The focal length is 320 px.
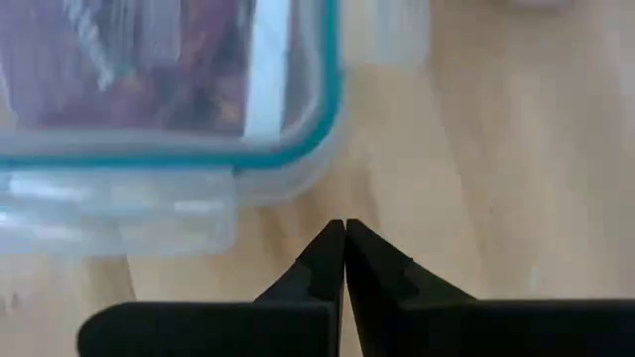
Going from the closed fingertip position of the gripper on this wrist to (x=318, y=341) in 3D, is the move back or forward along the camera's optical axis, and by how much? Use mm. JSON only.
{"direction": "back", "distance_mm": 74}

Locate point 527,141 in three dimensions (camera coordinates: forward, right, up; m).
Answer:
(0.161, 0.108, 0.020)

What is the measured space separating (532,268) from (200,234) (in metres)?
0.167

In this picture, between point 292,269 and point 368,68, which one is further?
point 368,68

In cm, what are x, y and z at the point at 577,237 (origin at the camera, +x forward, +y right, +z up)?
(15.8, 13.1, -2.8)

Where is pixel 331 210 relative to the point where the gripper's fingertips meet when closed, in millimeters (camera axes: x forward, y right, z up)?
(55, -2, 3)

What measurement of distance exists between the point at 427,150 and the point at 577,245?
88 millimetres

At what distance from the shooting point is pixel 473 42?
6.53 inches

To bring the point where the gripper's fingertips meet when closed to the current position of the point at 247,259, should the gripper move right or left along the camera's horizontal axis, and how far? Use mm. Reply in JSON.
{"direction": "left", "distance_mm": 45}

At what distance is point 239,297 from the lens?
0.164m

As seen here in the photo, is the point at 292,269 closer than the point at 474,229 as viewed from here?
Yes

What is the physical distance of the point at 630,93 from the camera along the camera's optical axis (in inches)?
6.27

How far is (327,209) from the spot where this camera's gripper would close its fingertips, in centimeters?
5.6

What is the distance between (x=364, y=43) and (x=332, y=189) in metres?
0.079

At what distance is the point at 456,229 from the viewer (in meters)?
0.160

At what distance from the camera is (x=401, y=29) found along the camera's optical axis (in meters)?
0.169

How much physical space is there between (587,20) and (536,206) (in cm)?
9.9

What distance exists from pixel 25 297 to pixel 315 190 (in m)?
0.163

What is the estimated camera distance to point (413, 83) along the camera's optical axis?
166mm

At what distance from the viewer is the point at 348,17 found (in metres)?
0.171

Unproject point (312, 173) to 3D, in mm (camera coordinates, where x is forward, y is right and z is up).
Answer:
(166, -1, 4)

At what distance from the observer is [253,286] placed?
164 mm

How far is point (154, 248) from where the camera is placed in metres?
0.166

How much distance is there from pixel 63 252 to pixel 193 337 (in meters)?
0.179

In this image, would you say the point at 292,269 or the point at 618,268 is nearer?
the point at 292,269
